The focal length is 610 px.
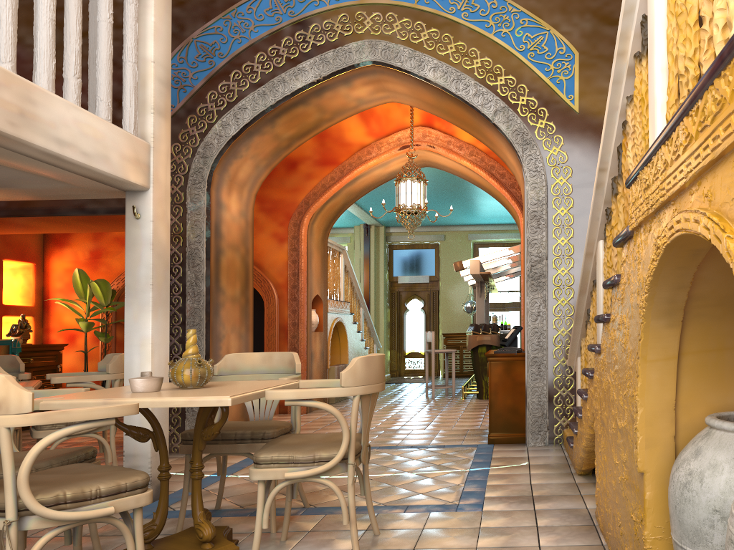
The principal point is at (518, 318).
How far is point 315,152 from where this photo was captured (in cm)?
1017

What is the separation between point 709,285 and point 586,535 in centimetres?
209

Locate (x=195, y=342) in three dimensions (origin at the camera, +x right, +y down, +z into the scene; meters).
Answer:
(-1.82, 0.14, 3.48)

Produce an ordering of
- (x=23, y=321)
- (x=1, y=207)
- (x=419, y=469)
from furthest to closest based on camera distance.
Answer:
(x=23, y=321) > (x=1, y=207) > (x=419, y=469)

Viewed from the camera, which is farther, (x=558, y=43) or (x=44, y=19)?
(x=558, y=43)

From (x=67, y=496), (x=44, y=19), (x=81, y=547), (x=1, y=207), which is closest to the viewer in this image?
(x=67, y=496)

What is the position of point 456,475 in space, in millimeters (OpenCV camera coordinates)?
(-489, 1412, 5480)

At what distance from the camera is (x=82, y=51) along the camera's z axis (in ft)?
22.9

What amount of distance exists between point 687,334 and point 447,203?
12913 mm

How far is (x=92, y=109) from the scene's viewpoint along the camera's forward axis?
4.67m

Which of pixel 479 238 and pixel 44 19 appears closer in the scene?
pixel 44 19

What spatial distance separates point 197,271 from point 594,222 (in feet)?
16.0

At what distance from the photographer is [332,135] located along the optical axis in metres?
10.1

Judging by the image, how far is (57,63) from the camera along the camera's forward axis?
700cm

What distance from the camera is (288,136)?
7.72 m

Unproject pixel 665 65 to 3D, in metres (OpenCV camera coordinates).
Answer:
(0.62, -1.06, 2.56)

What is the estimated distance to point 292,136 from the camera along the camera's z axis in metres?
7.78

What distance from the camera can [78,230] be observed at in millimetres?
7866

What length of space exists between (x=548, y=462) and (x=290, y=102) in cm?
504

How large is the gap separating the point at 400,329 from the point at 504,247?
390 centimetres

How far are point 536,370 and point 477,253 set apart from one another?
38.1 feet

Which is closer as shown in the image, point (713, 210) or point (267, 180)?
point (713, 210)

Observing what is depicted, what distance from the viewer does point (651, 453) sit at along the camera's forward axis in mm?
2587
